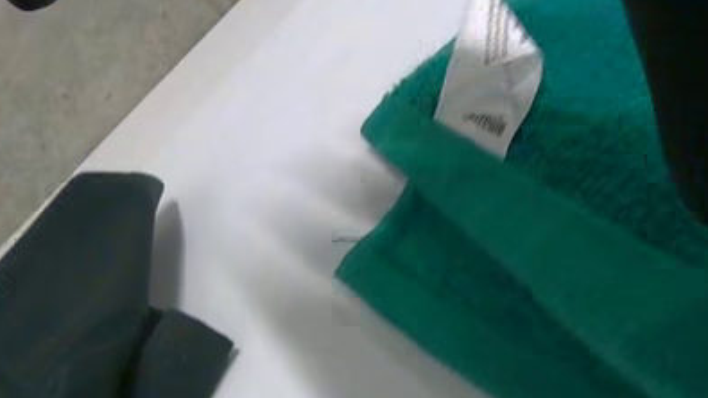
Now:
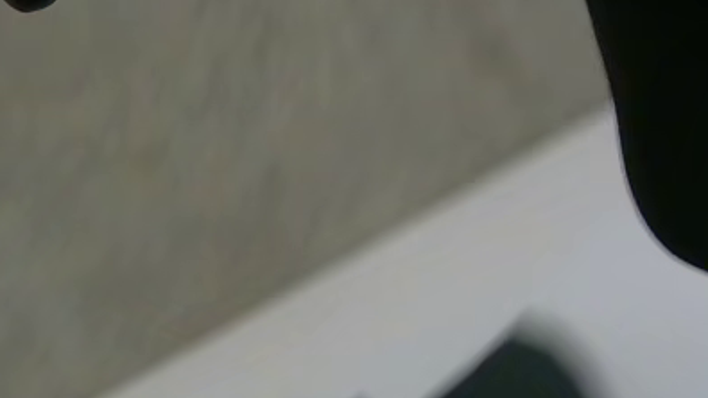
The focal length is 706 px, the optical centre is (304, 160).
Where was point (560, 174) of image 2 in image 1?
[258, 7]
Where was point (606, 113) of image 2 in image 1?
out of view
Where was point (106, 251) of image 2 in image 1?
out of view
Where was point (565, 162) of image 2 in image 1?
out of view
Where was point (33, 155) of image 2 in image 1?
out of view
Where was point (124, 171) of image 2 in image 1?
out of view
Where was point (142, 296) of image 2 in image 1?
out of view
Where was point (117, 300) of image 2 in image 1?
out of view
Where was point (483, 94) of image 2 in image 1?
out of view
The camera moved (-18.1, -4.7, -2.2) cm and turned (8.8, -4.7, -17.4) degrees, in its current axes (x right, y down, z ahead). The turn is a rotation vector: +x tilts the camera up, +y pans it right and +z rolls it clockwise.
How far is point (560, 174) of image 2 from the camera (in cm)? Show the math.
Match in image 1: (258, 7)
Lens distortion: small
Corrected for the turn = (258, 7) rotated by (-8.8, 4.7, 17.4) degrees = (346, 118)
Disparity in x = 346 - 560 = -214 px
Pixels from centre = 346 - 304 = 42 px
Depth = (focal length * move right - pixels from centre * move ahead) / disparity = (706 * (-18.1) - 42 * (-2.2)) / (-214) = (-12778.6 - (-92.4)) / (-214) = -12686.2 / (-214) = 59.3 cm
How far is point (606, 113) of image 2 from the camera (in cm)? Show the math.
Match in image 1: out of view, so can't triangulate
Depth by eye: about 67.3 cm
